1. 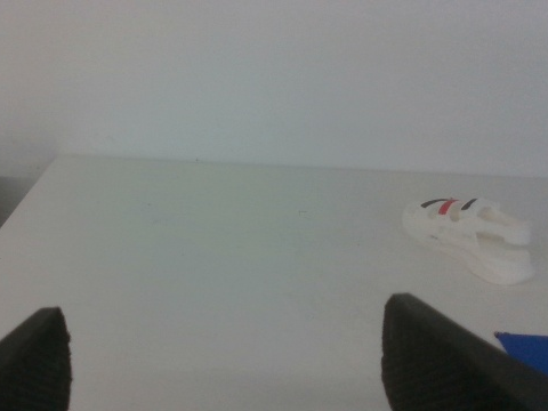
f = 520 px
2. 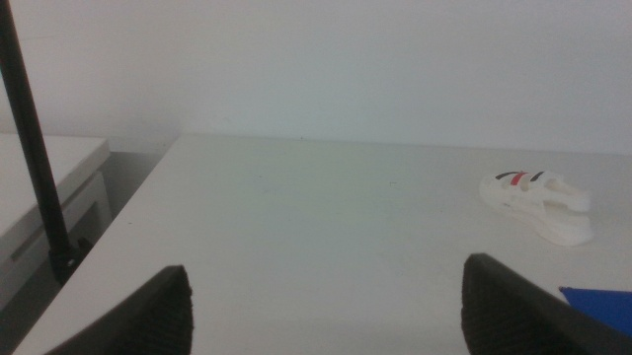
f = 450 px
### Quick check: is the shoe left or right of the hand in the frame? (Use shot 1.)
Right

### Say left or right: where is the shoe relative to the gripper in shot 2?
Right

